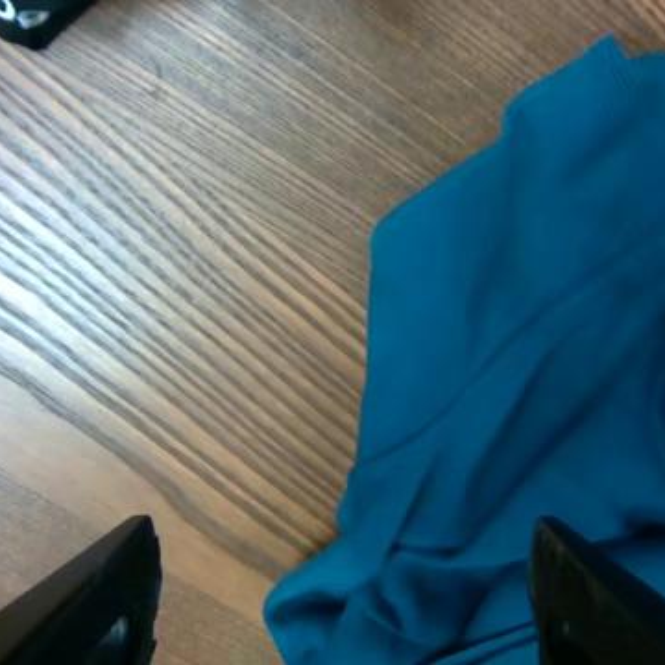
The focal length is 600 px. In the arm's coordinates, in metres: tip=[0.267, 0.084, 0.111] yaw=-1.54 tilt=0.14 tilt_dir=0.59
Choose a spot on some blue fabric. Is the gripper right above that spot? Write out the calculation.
Blue fabric: pixel (652, 298)
Spot straight below the gripper: (372, 316)
Gap right in the image ≈ 0.093 m
Gap up in the image ≈ 0.009 m
Image right, in the arm's axes = (cos(yaw), sin(yaw)) = (cos(-1.54), sin(-1.54)) = (0.031, -1.000)
Image up, in the arm's axes = (-sin(yaw), cos(yaw)) = (1.000, 0.031)
Move = gap right × image right + gap up × image up = 0.093 × (0.031, -1.000) + 0.009 × (1.000, 0.031) = (0.012, -0.093) m
New position = tip + move = (0.267, 0.084) + (0.012, -0.093) = (0.279, -0.009) m
Length of the move = √(0.012² + (-0.093)²) = 0.094 m
Lined up (within 0.02 m)? 0.094 ≥ 0.02, so no
